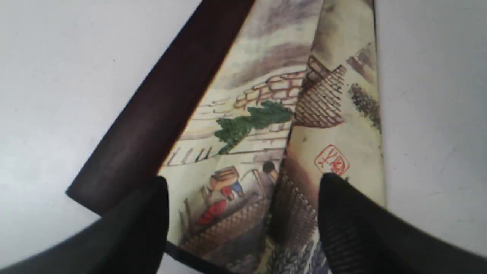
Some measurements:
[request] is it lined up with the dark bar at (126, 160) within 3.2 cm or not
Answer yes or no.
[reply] No
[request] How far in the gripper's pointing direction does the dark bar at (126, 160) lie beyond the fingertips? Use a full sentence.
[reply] To be level with the dark bar at (126, 160), the gripper must still advance 34 mm.
